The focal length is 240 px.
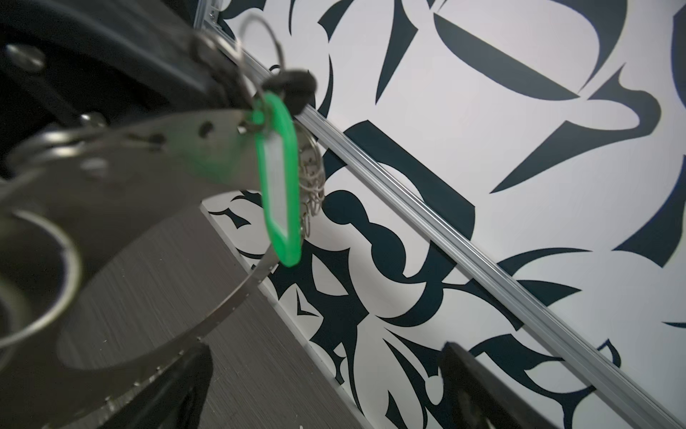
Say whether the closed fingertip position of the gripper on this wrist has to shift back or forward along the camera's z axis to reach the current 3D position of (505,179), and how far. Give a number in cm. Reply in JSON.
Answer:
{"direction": "forward", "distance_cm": 25.1}

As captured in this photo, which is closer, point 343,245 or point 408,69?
point 408,69

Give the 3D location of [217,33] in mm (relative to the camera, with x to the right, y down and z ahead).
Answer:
(-259, -404, 564)

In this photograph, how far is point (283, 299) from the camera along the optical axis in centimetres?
63.2

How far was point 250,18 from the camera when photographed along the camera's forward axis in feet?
1.758

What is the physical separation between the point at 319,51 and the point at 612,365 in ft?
2.075

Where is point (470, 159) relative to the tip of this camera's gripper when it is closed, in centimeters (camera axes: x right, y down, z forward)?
(21.7, -13.2, 26.9)

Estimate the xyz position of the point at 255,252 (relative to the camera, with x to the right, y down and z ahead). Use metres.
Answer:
(-0.200, 0.093, 0.664)

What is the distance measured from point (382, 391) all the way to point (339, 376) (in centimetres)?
10.4

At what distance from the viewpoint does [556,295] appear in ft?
1.110

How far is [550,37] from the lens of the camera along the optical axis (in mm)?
294

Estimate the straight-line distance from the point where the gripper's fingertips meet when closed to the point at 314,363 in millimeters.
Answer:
560

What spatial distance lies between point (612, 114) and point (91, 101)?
462 millimetres

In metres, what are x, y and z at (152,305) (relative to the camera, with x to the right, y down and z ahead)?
(-0.341, 0.161, 0.470)

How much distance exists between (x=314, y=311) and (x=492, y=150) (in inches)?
18.66

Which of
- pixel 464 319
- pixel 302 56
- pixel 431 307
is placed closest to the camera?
pixel 464 319

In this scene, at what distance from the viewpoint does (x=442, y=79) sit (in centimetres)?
36.3

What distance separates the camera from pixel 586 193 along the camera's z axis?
11.89 inches

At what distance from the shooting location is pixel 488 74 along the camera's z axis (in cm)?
33.3

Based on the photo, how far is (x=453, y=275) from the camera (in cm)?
41.0

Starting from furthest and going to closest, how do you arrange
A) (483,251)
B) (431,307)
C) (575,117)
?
(431,307) > (483,251) > (575,117)

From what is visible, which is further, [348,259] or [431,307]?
[348,259]

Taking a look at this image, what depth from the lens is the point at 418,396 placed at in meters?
0.480

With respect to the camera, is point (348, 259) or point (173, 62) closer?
point (173, 62)

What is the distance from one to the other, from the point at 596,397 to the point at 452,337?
18.2 centimetres

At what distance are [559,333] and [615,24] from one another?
1.135 feet

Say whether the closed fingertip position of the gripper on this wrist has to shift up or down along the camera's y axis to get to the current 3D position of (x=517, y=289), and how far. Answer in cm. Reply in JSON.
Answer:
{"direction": "down", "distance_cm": 4.6}
